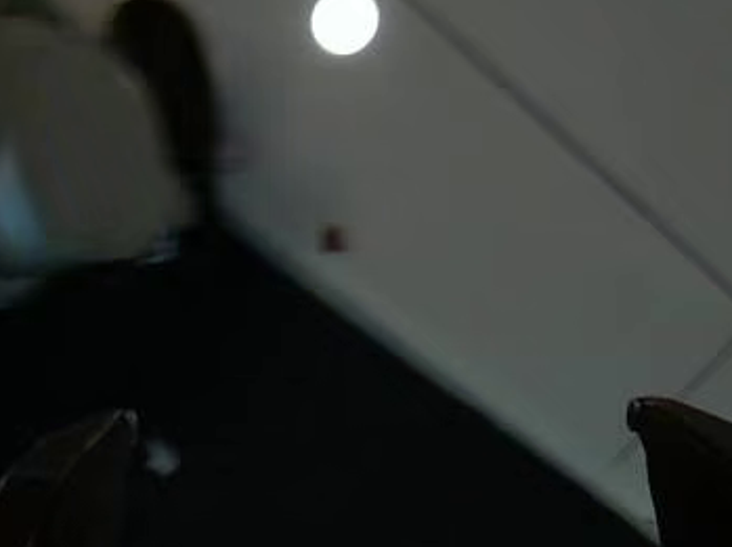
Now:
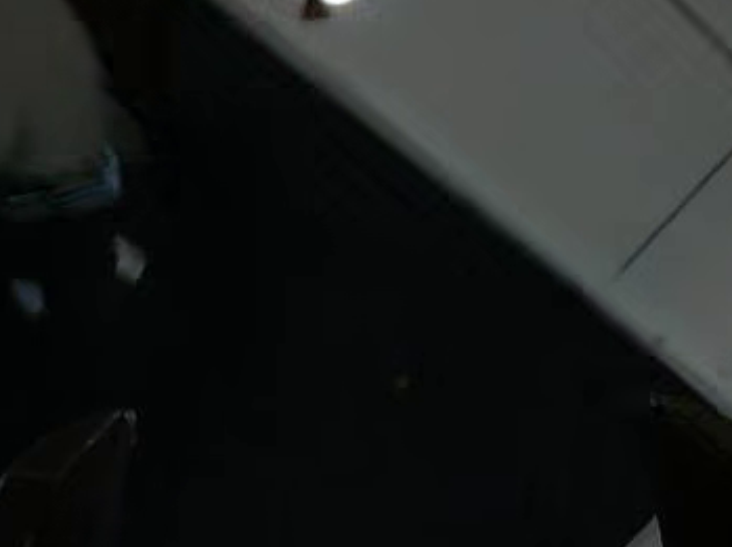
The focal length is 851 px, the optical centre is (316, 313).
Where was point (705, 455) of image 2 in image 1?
on the gripper
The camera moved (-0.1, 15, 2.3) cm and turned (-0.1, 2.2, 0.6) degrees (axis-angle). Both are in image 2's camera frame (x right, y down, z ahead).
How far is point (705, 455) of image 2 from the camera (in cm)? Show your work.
Same point in image 1: it moves with the camera, so can't triangulate
Depth: about 9.3 cm
